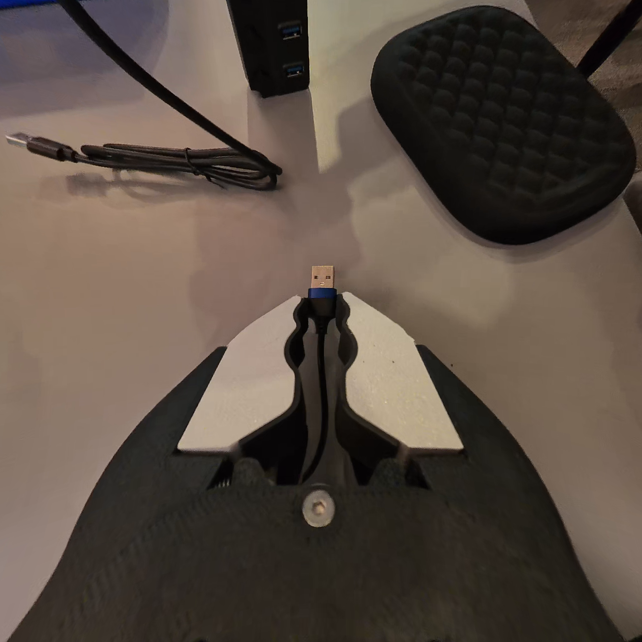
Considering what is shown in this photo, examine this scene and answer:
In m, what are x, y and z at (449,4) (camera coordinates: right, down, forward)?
(0.109, -0.266, 0.227)

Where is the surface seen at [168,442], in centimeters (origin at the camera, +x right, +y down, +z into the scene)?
(-3.6, 2.9, 6.4)

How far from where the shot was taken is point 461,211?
174 mm

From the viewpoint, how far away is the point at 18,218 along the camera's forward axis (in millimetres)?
185

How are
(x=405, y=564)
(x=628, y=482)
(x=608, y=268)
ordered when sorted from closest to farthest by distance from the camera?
1. (x=405, y=564)
2. (x=628, y=482)
3. (x=608, y=268)

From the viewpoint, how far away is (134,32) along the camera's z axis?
0.224 meters

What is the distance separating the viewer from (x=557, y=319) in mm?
165

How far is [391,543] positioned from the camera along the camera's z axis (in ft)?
0.147

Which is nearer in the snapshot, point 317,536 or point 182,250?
point 317,536

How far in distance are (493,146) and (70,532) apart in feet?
1.077

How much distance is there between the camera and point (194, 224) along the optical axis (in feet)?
0.601

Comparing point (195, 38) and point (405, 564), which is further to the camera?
point (195, 38)

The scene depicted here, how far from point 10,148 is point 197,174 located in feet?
0.484

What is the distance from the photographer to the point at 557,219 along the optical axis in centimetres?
16.5

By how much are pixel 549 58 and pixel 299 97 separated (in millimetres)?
175

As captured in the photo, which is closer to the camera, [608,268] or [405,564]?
[405,564]

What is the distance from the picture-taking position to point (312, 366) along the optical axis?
0.160 meters

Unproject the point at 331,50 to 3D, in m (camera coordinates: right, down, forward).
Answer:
(0.009, -0.218, 0.218)

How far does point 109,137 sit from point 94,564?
0.865 ft

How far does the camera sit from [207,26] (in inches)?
8.86

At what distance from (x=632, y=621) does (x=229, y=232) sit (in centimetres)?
29.8

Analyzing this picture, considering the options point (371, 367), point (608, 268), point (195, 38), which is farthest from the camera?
point (195, 38)

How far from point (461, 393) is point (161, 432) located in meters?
0.079
